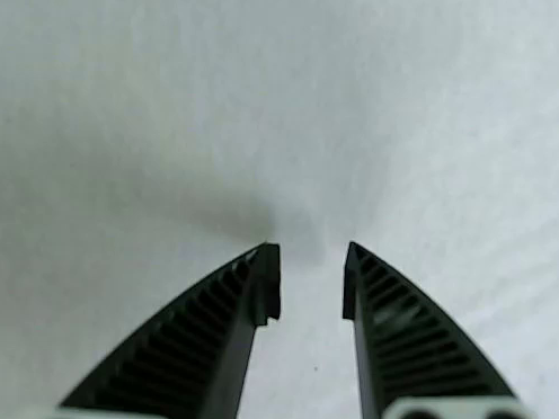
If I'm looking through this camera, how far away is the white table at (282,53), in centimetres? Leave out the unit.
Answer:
12.6
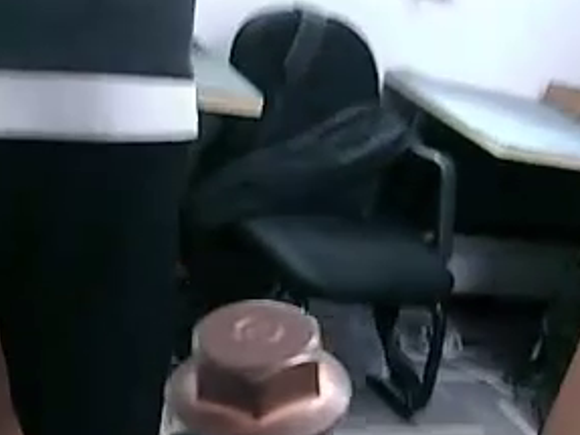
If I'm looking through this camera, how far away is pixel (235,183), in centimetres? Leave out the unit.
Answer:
215.7
